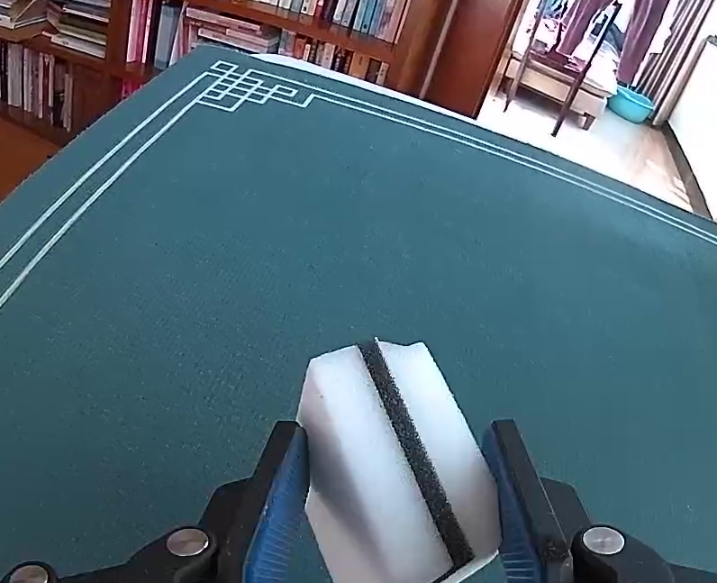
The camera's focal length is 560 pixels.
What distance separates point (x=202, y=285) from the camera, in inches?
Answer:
Around 9.3 in.
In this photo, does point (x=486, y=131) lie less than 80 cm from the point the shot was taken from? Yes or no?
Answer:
Yes.
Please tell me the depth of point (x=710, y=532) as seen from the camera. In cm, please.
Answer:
Around 19.4 cm.
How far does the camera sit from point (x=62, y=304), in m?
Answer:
Around 0.208 m.
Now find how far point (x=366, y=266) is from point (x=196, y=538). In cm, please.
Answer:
Around 19.9 cm.
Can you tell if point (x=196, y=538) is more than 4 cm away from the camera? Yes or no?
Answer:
Yes.
